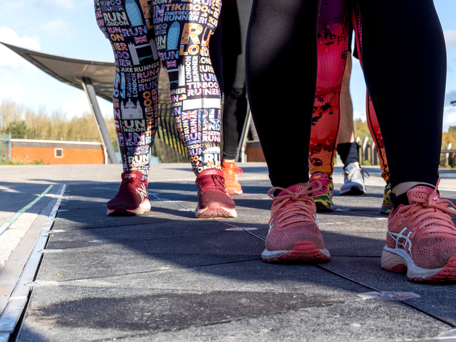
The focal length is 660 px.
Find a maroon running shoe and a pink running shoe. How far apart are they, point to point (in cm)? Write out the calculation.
Maroon running shoe: pixel (213, 195), depth ≈ 161.3 cm
Pink running shoe: pixel (294, 227), depth ≈ 118.3 cm
Offset in the image plane ≈ 15.9 cm
Depth offset = 161.3 - 118.3 = 43.0 cm
Straight-line distance = √(offset in the image plane² + depth offset²) = √(15.9² + 43.0²) = 45.8 cm
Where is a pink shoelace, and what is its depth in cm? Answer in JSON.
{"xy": [293, 204], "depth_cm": 121.3}
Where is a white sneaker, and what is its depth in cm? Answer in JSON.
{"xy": [353, 180], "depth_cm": 228.8}
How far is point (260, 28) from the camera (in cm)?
122.0
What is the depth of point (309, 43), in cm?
120.6
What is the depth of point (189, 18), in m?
1.677
